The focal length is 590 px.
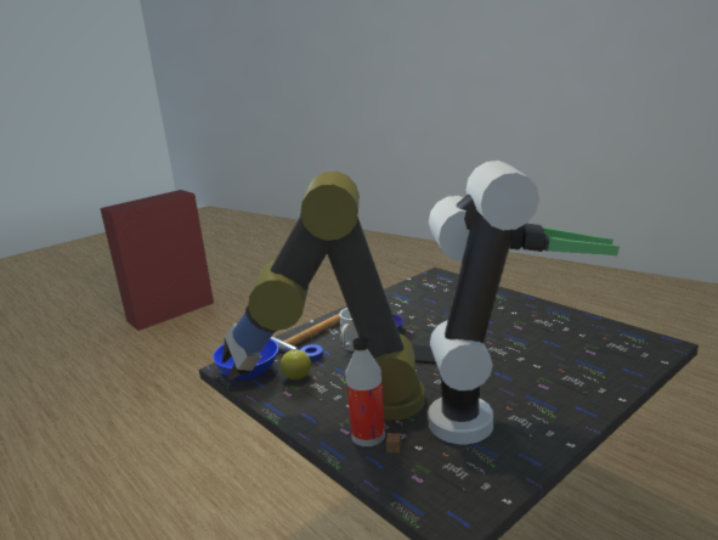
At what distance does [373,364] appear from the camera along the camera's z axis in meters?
1.119

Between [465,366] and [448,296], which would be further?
[448,296]

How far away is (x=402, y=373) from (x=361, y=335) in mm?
115

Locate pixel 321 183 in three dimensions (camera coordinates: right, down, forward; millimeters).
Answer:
(-69, -159, 1077)

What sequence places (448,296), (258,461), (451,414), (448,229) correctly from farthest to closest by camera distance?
1. (258,461)
2. (448,296)
3. (451,414)
4. (448,229)

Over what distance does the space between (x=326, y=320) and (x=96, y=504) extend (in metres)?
1.204

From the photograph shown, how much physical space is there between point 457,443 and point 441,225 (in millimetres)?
424

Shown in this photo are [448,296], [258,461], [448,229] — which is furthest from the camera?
[258,461]

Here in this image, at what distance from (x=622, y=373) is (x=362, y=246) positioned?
26.68 inches

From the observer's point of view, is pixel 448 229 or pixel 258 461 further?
pixel 258 461

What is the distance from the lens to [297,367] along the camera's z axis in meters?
1.373

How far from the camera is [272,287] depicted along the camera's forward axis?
1113 mm

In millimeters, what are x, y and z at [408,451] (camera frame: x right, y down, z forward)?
(96, 349, 1137)

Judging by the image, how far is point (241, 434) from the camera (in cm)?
243.9

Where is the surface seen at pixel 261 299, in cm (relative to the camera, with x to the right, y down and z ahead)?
(-18.5, 5.7, 112.2)

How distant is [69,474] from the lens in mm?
2276

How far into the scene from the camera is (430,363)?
4.697 feet

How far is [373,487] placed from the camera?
1055 mm

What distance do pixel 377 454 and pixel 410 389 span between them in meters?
0.150

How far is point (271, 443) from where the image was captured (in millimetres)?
2373

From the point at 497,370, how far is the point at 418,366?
7.27 inches

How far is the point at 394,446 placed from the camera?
1.133 meters

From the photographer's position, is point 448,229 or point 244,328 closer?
point 448,229
